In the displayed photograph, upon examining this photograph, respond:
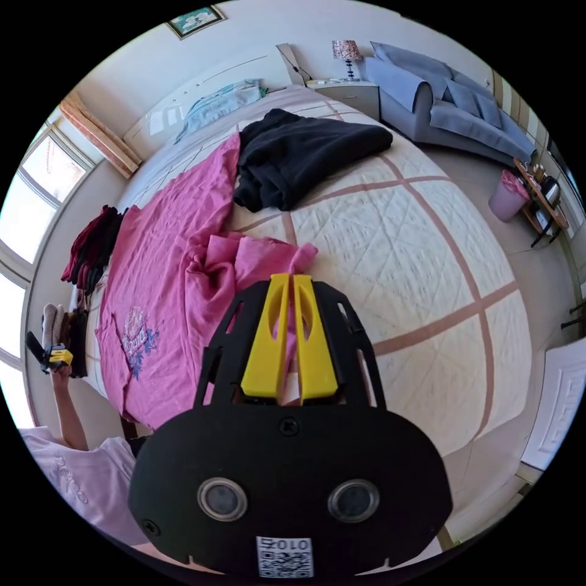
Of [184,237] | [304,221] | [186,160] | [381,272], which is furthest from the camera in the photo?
[186,160]

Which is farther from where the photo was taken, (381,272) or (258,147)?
(258,147)

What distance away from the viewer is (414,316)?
0.14 m

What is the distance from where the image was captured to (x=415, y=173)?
0.19 meters

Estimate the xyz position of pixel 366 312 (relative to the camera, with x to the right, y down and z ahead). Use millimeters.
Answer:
(69, 14, 154)

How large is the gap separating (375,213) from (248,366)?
0.708ft

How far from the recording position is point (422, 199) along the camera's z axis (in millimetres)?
171

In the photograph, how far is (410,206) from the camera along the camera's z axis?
0.17 m

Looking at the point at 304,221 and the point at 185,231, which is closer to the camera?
the point at 304,221

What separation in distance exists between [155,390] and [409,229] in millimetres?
437

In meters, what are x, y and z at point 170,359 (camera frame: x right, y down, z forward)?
(-0.191, 0.095, 0.212)

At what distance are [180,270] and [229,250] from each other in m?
0.10

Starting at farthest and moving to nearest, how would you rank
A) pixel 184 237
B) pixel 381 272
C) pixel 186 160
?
pixel 186 160, pixel 184 237, pixel 381 272

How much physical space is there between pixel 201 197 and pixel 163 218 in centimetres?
15.0

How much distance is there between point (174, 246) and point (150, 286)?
94 mm

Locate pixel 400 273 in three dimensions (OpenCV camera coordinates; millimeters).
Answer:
(110, -25, 154)

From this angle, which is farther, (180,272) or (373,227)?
(180,272)

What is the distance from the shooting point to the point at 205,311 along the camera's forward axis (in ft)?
0.62

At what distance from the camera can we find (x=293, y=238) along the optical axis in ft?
0.68

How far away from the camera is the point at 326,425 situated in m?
0.04

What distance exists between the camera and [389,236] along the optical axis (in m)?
0.17

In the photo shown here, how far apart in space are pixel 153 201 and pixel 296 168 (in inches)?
25.06

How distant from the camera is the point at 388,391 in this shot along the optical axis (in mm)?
125
